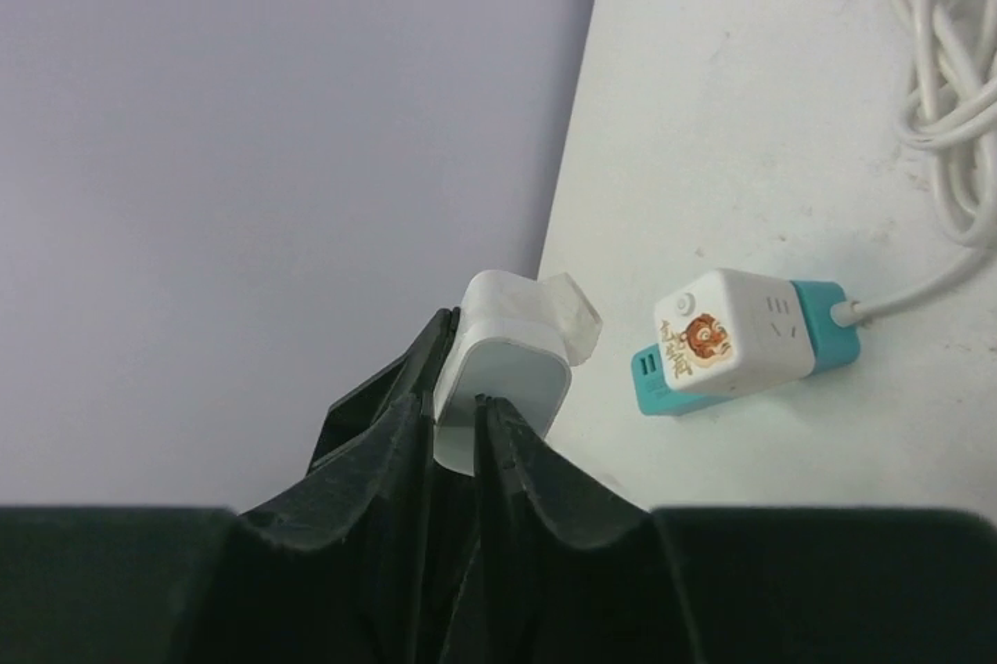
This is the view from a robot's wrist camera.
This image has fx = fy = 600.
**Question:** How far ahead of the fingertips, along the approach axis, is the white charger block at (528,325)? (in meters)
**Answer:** 0.014 m

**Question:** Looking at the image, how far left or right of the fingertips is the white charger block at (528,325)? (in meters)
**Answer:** right 0.019 m

